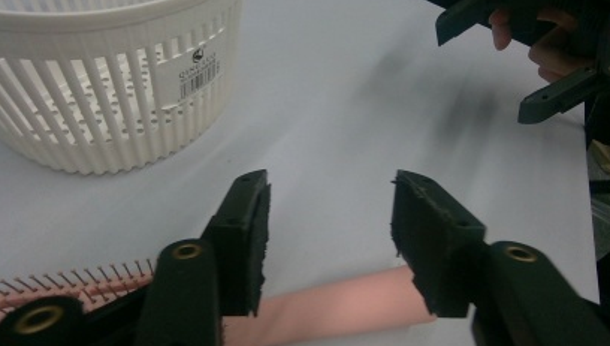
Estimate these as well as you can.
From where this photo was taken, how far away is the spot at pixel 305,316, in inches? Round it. Maybe 6 in.
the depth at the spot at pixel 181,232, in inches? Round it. About 7 in.
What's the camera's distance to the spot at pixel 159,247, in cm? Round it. The camera is 18 cm from the spot at pixel 159,247.
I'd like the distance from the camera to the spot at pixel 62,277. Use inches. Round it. It's about 6 in away.
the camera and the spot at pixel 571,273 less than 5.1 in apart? No.
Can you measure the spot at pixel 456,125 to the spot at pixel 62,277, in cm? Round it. Roughly 31 cm in a straight line.
